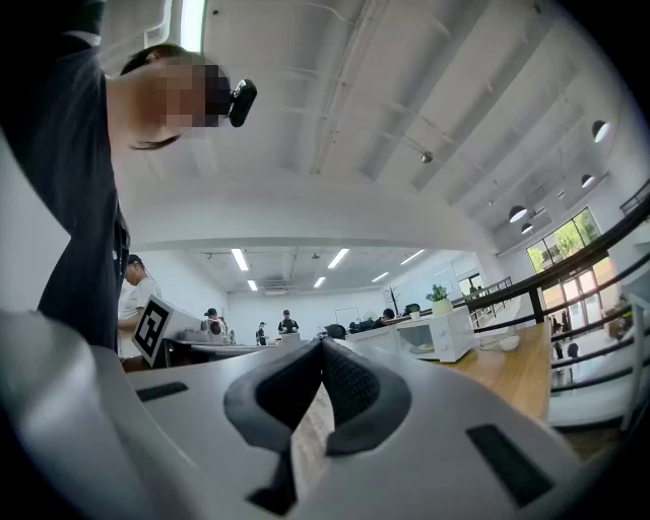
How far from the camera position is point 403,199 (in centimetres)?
284.7

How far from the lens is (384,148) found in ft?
7.341

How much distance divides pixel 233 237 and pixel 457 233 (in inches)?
186.30

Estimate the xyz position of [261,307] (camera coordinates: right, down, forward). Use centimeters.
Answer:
(-221.3, 154.6, 511.5)

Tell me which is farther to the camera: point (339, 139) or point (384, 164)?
point (384, 164)

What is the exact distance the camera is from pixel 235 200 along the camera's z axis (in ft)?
5.844

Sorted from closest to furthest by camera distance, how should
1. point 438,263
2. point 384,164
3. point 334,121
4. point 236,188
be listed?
point 334,121, point 236,188, point 384,164, point 438,263

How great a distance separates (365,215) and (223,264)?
3.733 m

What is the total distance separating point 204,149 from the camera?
1470mm

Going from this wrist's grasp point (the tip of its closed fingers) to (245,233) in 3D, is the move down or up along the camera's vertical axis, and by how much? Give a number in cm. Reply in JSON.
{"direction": "up", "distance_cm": 40.7}

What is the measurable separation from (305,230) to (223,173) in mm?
1637

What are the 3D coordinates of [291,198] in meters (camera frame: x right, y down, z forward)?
(-0.448, -0.906, 2.023)

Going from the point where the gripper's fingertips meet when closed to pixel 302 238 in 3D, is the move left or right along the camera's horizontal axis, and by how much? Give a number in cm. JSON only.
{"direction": "left", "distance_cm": 25.9}

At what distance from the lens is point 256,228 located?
5.617 ft

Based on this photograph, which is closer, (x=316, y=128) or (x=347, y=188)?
(x=316, y=128)

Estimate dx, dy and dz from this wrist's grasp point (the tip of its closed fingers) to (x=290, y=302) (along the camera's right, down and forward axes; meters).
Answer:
(-1.171, 1.321, 5.205)

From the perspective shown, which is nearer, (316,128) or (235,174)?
(316,128)

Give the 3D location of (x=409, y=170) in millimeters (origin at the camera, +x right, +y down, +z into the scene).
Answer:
(1772, -1936, 2657)

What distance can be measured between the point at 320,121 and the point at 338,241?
64.20 inches

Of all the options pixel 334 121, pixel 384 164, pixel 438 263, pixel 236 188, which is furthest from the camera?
pixel 438 263

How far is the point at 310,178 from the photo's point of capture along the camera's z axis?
2.287 m

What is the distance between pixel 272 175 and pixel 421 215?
2965 millimetres

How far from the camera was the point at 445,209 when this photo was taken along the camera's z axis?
3306 mm

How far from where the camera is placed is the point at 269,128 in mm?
1550

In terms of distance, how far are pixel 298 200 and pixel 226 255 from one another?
255.7cm

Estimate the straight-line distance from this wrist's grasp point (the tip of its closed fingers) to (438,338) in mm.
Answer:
865

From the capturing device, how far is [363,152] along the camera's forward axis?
2309mm
